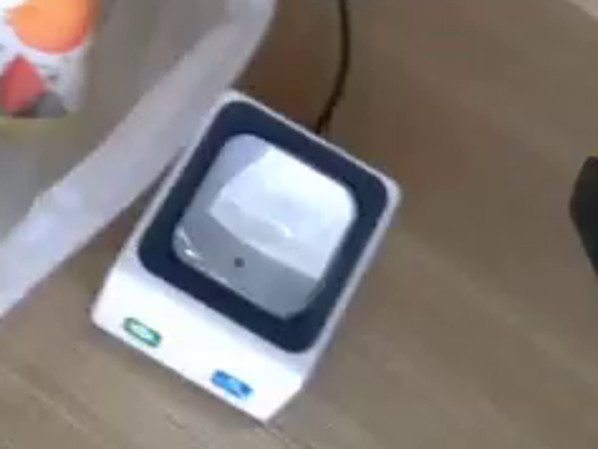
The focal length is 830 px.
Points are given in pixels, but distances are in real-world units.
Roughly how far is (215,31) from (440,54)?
166 mm

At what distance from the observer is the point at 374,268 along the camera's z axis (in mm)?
438

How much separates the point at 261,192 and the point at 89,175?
0.253 ft

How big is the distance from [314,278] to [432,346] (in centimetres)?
10.2

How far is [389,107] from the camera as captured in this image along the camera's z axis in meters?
0.481

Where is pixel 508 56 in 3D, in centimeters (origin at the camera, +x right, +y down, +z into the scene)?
(12.6, -10.3, 52.4)

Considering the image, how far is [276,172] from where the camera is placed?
0.367m

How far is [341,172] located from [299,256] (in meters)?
0.045

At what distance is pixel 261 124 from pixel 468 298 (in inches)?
6.15

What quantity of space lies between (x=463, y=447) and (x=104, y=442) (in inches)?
6.96

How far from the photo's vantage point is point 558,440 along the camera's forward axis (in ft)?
1.421

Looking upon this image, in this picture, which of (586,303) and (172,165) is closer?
(172,165)

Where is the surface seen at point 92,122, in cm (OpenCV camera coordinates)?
(-10.4, -5.1, 39.6)

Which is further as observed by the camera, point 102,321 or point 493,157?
point 493,157

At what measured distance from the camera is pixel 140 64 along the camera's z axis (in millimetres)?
419

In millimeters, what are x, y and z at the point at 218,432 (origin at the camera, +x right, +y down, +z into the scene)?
(-39, 98, 380)

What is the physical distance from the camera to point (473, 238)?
46.5 centimetres

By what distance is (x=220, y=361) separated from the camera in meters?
0.356

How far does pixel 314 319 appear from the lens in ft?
1.157

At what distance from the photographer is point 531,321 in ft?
1.496

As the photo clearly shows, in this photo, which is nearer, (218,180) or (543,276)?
(218,180)
